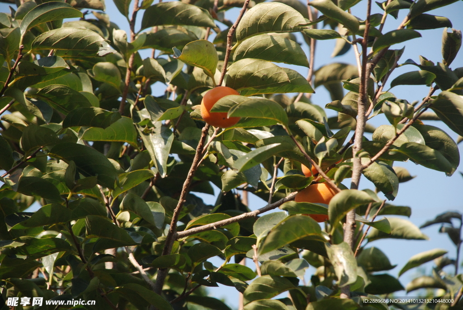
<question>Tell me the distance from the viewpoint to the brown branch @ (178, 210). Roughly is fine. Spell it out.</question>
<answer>thirty-eight inches</answer>
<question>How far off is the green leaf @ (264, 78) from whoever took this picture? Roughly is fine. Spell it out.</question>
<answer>thirty-five inches</answer>
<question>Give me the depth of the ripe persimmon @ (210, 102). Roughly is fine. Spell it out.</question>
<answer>thirty-four inches</answer>
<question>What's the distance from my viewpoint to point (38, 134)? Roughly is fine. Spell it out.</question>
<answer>forty inches</answer>
